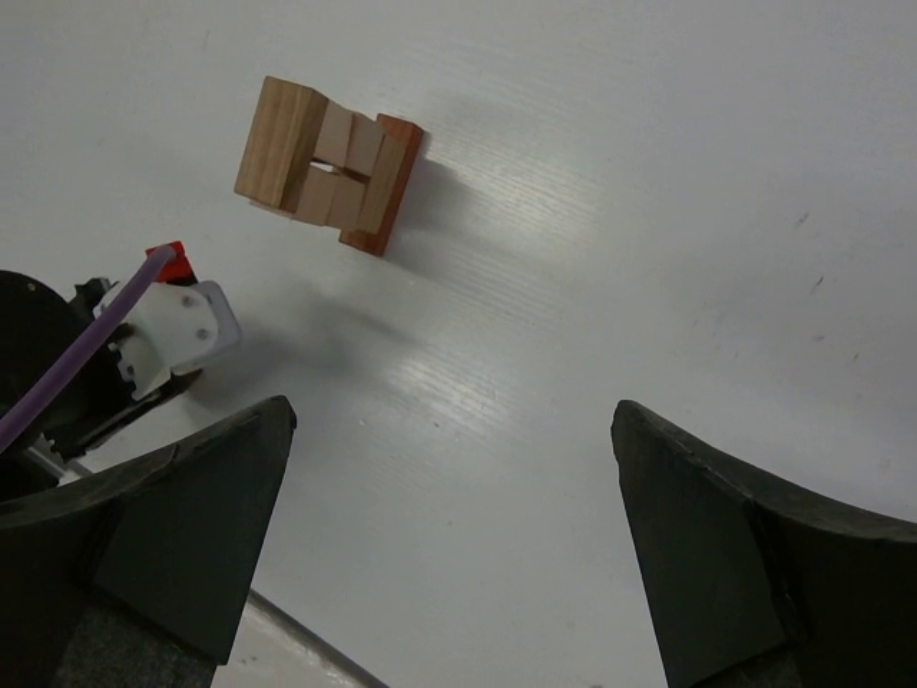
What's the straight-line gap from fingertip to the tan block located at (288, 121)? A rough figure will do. 19 cm
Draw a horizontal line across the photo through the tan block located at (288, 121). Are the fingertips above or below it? below
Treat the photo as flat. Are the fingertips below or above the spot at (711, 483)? above
